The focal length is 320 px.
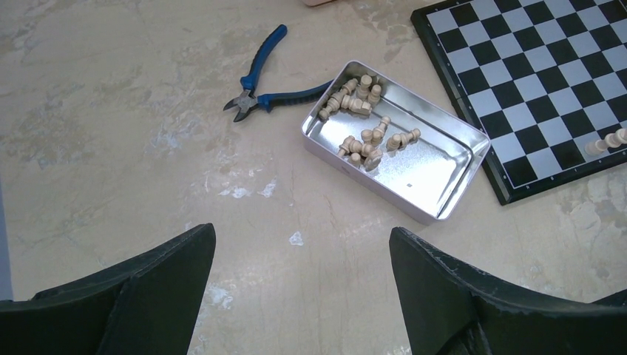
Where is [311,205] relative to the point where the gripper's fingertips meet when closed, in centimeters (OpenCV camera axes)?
(0.0, 0.9, 24.4)

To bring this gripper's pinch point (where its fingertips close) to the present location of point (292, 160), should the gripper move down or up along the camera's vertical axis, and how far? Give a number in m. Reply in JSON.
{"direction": "up", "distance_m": 0.047}

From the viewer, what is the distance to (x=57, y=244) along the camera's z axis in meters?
0.389

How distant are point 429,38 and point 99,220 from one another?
488 millimetres

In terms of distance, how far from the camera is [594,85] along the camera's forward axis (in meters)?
0.403

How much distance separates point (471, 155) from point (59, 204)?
52.1 centimetres

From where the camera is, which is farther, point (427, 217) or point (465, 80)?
point (465, 80)

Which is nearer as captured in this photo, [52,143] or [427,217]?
[427,217]

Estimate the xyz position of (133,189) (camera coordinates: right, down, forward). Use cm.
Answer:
(-23.4, 1.4, 40.3)

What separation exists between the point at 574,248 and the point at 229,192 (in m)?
0.418

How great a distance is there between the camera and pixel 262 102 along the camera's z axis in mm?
403

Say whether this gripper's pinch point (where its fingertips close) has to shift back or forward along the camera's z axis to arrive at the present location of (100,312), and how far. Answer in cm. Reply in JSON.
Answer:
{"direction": "back", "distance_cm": 7.9}

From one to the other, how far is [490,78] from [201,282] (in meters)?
0.425

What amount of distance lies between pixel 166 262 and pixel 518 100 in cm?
44.5

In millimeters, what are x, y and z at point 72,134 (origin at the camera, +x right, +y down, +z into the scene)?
(-329, -59, 423)

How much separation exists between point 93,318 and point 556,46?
0.544 m

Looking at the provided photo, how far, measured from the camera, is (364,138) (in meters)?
0.377

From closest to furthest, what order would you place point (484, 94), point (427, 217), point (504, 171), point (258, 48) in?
point (427, 217) → point (504, 171) → point (484, 94) → point (258, 48)

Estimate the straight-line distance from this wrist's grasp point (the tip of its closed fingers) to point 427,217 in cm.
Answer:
24.0

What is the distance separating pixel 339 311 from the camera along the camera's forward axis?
14.29 inches

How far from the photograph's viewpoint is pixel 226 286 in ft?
1.222

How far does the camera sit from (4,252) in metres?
0.389

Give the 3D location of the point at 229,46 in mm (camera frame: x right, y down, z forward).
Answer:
(-124, -187, 449)

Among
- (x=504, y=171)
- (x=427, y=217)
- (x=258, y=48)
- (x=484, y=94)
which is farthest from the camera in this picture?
(x=258, y=48)

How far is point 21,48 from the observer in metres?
0.457

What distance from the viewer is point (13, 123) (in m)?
0.429

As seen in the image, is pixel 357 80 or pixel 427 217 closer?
pixel 427 217
